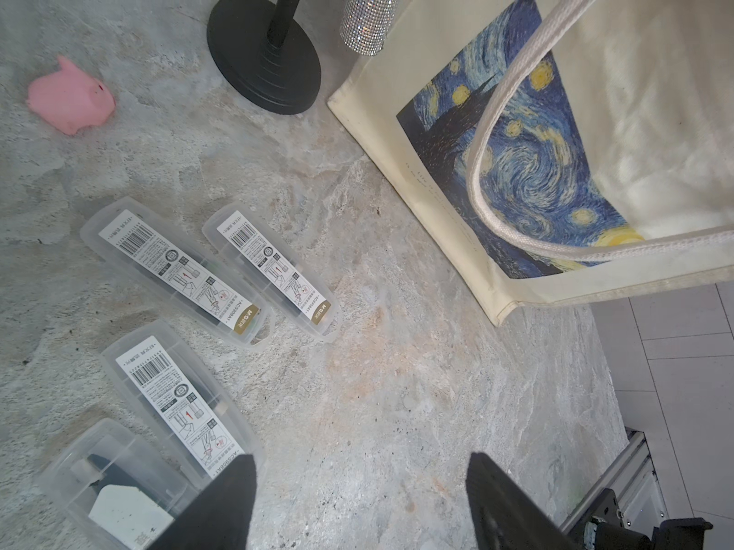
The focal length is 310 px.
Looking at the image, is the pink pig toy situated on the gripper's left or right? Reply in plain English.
Left for the pink pig toy.

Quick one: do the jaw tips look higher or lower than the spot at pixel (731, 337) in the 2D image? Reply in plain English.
The jaw tips are lower in the 2D image.

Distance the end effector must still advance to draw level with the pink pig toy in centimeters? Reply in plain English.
About 17.0 cm along the axis.

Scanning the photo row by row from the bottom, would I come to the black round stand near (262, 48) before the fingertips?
No.

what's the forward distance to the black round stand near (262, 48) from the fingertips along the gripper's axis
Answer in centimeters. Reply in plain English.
30.2 cm in the pointing direction.

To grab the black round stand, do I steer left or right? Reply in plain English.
I'd say left.

